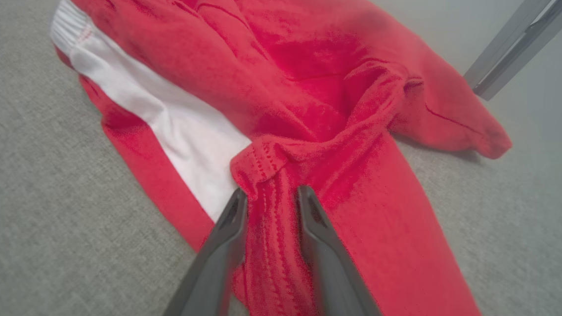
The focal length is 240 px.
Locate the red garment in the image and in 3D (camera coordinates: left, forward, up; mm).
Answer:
(299, 73), at (-10, 144, 48)

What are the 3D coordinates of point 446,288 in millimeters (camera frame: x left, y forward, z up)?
(-61, 88, -48)

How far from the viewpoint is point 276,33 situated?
0.15 meters

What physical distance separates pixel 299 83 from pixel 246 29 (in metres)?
0.04

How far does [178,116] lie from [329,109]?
73 mm

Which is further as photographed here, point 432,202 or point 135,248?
point 432,202

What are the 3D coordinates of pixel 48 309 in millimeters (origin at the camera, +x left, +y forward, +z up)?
(85, 78, -55)

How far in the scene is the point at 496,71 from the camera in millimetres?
450

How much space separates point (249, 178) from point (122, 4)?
98 millimetres

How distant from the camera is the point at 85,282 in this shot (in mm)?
86

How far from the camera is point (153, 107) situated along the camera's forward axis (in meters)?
0.11

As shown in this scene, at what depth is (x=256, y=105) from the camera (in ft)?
0.34

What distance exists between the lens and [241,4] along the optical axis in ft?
0.51

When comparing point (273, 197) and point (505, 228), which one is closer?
point (273, 197)

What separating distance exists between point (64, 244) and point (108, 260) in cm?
1.9

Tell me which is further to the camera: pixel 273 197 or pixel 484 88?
pixel 484 88

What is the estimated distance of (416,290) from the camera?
0.282ft

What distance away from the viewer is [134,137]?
4.26 inches
